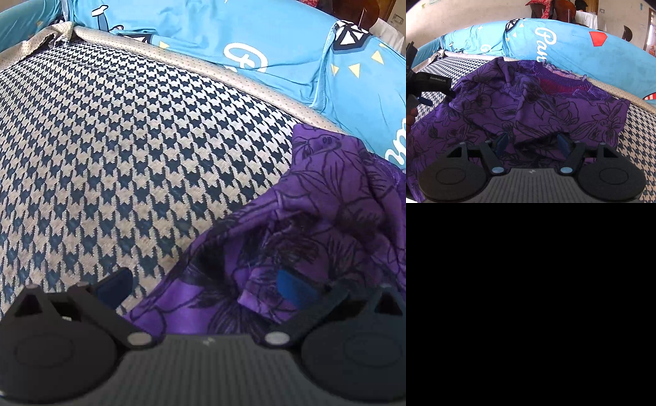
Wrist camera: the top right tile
Going by depth from the camera, is the purple floral garment at (x=531, y=109) the nearer one relative to the point at (x=519, y=64)?
Yes.

What's the straight distance from the point at (x=611, y=110) over to the purple floral garment at (x=531, y=109) in millimetres?
I get 165 millimetres.

depth from camera for the point at (x=615, y=130)
Report lengths in millimetres.
It's about 163 millimetres away.

Where along the depth axis is the point at (x=611, y=110), counting from the camera in millimetres?
198 millimetres, roughly.

From the camera, how far is the point at (x=487, y=16) in millimetres?
About 1062 millimetres from the camera.

